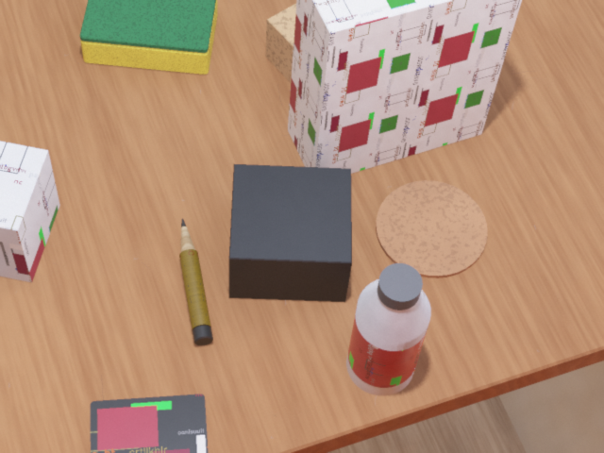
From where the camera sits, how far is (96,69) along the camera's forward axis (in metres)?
1.087

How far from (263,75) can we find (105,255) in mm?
227

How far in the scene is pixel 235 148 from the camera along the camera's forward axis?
105.0 cm

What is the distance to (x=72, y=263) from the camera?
0.983 meters

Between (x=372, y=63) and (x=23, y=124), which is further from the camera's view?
(x=23, y=124)

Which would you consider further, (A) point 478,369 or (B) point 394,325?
(A) point 478,369

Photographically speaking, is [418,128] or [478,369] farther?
[418,128]

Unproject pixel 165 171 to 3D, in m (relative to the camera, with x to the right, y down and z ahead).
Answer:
(-0.115, -0.047, 1.034)

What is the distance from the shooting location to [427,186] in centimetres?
103.5

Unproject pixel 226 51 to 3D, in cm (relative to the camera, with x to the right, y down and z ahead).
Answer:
(-6.9, -15.8, 110.6)

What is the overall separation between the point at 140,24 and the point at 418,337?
0.397 m

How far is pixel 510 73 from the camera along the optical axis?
1110 mm

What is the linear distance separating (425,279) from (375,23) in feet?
0.739

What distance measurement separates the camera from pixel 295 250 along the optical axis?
926 millimetres

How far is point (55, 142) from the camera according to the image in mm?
1044

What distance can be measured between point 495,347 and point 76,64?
1.458ft

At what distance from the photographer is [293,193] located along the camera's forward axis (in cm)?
95.3

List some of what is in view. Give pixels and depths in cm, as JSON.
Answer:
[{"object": "coaster", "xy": [431, 228], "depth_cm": 101.3}, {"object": "box", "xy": [291, 233], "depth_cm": 93.4}]
